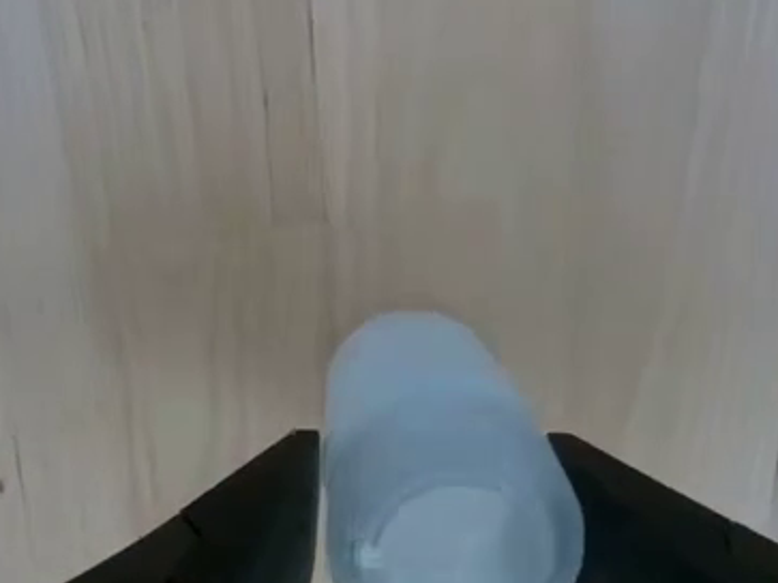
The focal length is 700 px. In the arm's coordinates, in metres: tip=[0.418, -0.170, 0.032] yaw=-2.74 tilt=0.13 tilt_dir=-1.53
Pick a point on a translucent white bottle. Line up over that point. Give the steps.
Translucent white bottle: pixel (440, 481)
Going straight down, the gripper lands at: (434, 468)
Offset right in the picture ≈ -0.003 m
Offset up in the picture ≈ 0.009 m
Picture right, in the arm's axes = (cos(yaw), sin(yaw)) = (cos(-2.74), sin(-2.74)) = (-0.920, -0.391)
Picture up, in the arm's axes = (-sin(yaw), cos(yaw)) = (0.391, -0.920)
Move = offset right * picture right + offset up * picture up = -0.003 * (-0.920, -0.391) + 0.009 * (0.391, -0.920) = (0.006, -0.007) m
Goal = tip + move = (0.418, -0.170) + (0.006, -0.007) = (0.424, -0.177) m
Length of the move = sqrt(0.006^2 + (-0.007)^2) = 0.009 m
Lined up already (within 0.02 m)? 0.009 < 0.02, so yes
